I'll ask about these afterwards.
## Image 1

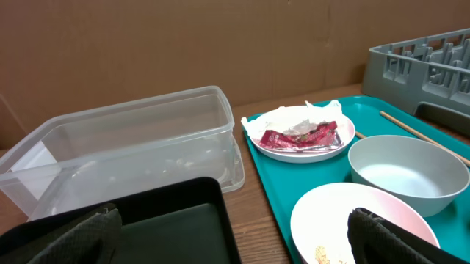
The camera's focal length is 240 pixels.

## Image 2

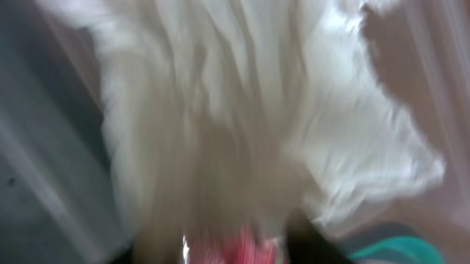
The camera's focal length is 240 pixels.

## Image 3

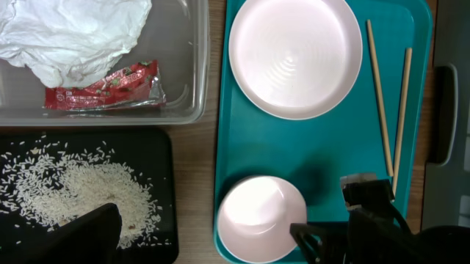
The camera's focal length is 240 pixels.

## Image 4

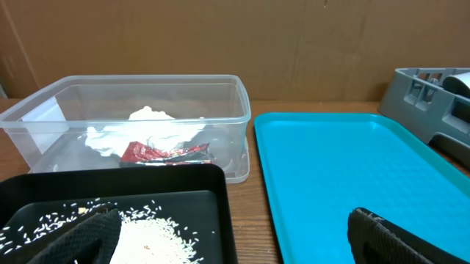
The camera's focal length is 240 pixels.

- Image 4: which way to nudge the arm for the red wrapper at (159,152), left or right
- left
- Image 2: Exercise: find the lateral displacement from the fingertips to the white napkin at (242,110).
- 0.007 m right
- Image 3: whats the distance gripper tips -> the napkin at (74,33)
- 0.306 m
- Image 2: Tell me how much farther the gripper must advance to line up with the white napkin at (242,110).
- 0.123 m
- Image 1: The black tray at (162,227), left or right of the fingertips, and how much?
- 0.095 m left
